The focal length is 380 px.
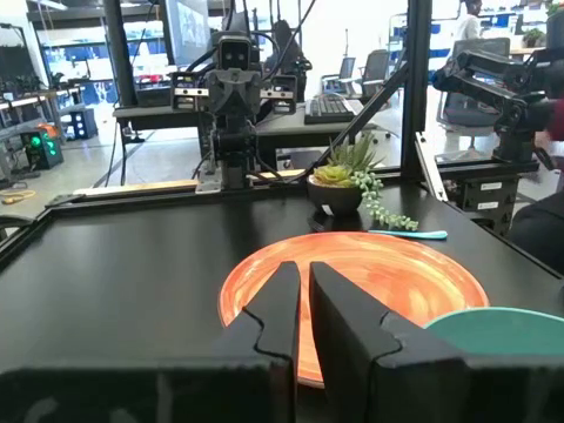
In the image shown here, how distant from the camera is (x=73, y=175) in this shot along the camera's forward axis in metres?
4.150

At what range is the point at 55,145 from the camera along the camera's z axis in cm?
469.0

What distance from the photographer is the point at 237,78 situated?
0.551 metres

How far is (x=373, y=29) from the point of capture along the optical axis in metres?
4.724

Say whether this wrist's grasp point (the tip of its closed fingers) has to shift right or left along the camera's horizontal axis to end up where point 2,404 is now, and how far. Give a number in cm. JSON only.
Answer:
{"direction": "left", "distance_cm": 3.3}

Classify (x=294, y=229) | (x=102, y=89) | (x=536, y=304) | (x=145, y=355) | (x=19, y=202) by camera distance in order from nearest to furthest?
(x=145, y=355)
(x=536, y=304)
(x=294, y=229)
(x=19, y=202)
(x=102, y=89)

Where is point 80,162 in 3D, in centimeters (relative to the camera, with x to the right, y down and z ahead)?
(-250.8, -60.7, 463.8)

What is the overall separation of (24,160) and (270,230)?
505.8 cm

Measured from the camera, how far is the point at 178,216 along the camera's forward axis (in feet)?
2.245

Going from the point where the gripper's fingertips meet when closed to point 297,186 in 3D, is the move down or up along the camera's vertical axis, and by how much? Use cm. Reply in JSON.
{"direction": "up", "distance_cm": 7.1}

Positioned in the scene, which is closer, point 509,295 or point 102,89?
point 509,295

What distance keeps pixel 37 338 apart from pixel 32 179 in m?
4.494

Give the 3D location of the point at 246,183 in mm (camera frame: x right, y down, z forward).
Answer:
(-73, -55, 764)

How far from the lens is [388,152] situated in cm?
84.5

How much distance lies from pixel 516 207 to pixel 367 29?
4.438 metres

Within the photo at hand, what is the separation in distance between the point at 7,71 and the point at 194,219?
510.2 cm

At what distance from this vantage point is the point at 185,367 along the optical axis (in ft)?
0.113

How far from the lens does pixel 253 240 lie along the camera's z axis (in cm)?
58.0

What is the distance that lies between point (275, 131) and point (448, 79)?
1.529 ft

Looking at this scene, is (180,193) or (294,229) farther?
(180,193)

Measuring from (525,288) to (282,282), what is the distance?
0.442 meters

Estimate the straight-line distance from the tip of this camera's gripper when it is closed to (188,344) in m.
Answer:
0.305

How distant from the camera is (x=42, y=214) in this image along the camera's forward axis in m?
0.694

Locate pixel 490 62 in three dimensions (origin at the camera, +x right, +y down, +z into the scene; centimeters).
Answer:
(46.7, -33.3, 86.2)

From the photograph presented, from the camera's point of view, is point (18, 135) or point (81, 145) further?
point (81, 145)

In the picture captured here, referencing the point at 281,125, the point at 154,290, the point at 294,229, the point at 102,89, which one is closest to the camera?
the point at 154,290

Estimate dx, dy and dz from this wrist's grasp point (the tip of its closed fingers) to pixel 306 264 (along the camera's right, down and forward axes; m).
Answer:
(0.023, 0.047, 0.367)
